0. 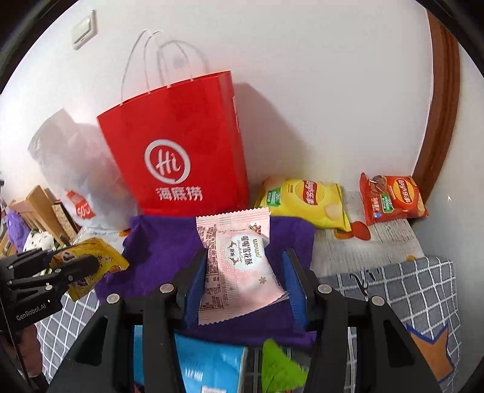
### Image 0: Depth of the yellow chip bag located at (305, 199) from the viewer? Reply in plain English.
The distance between the lens and the yellow chip bag located at (305, 199) is 343 millimeters.

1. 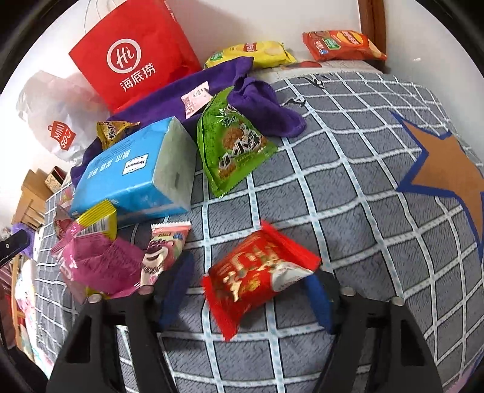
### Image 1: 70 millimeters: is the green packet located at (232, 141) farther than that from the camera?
Yes.

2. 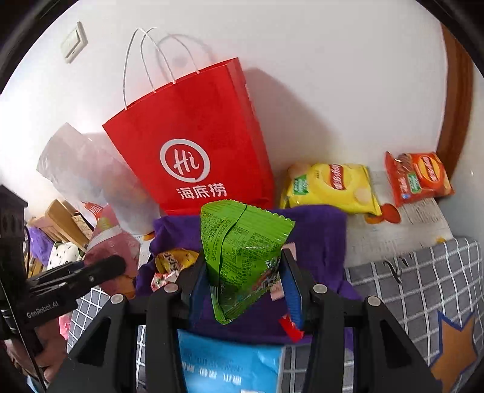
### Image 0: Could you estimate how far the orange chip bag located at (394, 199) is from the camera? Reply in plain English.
Relative to the camera, the orange chip bag located at (394, 199) sits at a depth of 317 millimeters.

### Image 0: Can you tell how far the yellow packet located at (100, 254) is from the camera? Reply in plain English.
The depth of the yellow packet located at (100, 254) is 138 millimeters.

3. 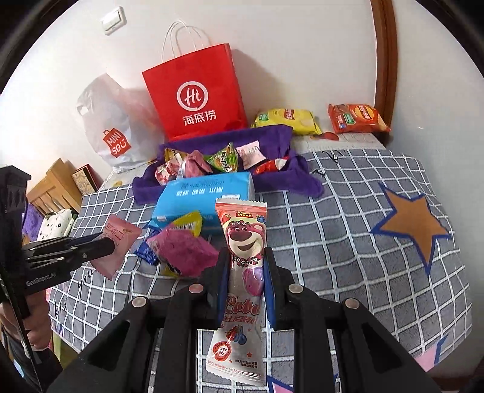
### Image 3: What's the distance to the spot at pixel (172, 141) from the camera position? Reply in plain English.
The spot at pixel (172, 141) is at a depth of 493 millimeters.

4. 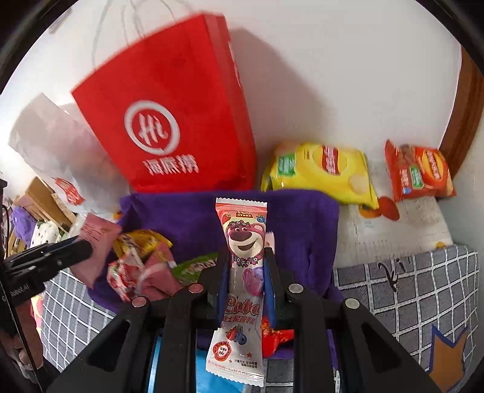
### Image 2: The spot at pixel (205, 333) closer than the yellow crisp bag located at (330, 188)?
Yes.

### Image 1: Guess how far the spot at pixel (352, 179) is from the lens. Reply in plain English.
The distance from the camera to the spot at pixel (352, 179) is 131 millimeters.

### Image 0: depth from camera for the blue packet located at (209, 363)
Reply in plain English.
The camera sees the blue packet located at (209, 363) at a depth of 141 millimeters.

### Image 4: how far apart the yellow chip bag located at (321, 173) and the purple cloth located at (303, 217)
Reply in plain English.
The vector from the yellow chip bag located at (321, 173) to the purple cloth located at (303, 217) has a length of 78 millimeters.

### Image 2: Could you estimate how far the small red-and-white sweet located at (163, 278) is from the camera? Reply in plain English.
Seen from the camera, the small red-and-white sweet located at (163, 278) lies at a depth of 259 millimeters.

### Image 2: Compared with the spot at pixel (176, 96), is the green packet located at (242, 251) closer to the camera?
Yes.

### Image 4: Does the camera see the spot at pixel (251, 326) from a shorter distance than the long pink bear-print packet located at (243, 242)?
Yes.

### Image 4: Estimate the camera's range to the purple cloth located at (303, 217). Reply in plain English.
Judging by eye, the purple cloth located at (303, 217) is 244 millimeters from the camera.

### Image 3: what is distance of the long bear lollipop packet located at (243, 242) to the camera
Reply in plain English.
The estimated depth of the long bear lollipop packet located at (243, 242) from the camera is 110 millimeters.

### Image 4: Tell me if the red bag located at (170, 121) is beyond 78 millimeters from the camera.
Yes.

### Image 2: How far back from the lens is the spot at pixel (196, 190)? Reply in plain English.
Along the camera's viewing axis, the spot at pixel (196, 190) is 313 millimeters out.

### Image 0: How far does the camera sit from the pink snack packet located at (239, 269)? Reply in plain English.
Measured from the camera, the pink snack packet located at (239, 269) is 116 millimeters away.

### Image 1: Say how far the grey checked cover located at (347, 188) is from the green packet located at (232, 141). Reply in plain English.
The grey checked cover located at (347, 188) and the green packet located at (232, 141) sit about 97 millimeters from each other.

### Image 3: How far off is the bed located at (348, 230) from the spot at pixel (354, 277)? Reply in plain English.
Between the spot at pixel (354, 277) and the bed located at (348, 230), the distance is 76 millimeters.

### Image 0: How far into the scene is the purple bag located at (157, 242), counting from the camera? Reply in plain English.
The distance between the lens and the purple bag located at (157, 242) is 345 millimeters.

